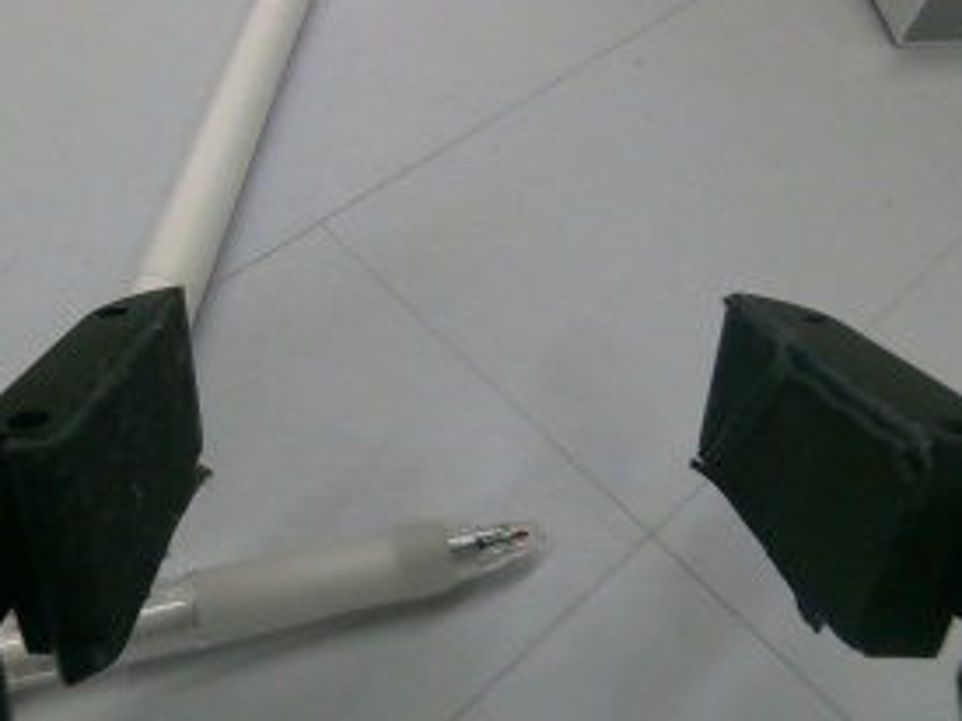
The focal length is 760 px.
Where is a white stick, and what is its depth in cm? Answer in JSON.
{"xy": [176, 264], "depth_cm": 14.7}
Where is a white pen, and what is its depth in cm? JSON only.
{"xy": [225, 603], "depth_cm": 11.4}
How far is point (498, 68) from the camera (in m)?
0.19
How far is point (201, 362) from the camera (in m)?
0.15
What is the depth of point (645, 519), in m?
0.13
